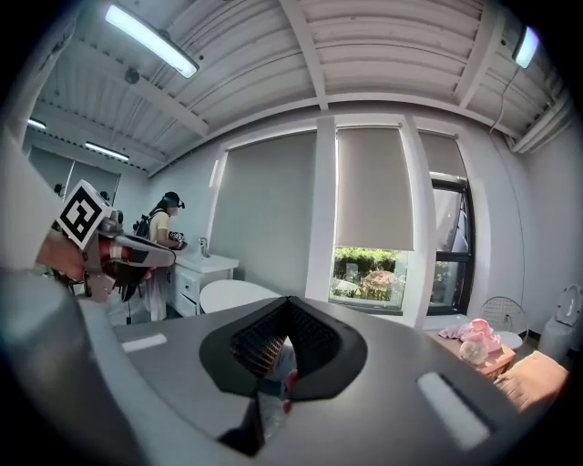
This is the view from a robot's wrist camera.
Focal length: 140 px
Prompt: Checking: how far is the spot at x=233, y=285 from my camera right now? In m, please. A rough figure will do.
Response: About 1.2 metres

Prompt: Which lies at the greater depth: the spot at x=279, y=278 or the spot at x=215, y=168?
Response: The spot at x=215, y=168

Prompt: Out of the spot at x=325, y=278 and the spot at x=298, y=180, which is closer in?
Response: The spot at x=325, y=278

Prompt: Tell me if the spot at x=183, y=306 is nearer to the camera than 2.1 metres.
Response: Yes

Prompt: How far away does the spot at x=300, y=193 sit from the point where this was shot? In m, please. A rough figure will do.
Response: About 1.5 metres

